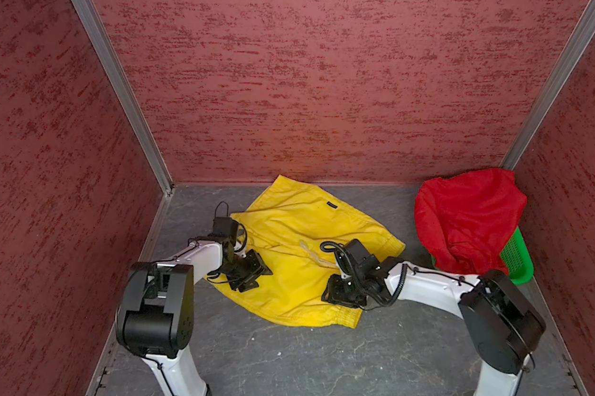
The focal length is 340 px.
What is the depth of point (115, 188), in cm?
96.5
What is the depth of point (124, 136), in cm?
101.1
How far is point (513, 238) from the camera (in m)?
0.999
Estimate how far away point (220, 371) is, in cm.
83.3
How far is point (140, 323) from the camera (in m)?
0.497
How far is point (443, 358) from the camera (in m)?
0.860
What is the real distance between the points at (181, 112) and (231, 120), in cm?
15.3
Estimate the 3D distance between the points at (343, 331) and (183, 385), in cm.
43.2
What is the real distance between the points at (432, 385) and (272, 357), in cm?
39.2
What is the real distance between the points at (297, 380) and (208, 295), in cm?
34.4
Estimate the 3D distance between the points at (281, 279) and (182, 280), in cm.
46.6
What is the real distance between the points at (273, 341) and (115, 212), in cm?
56.6
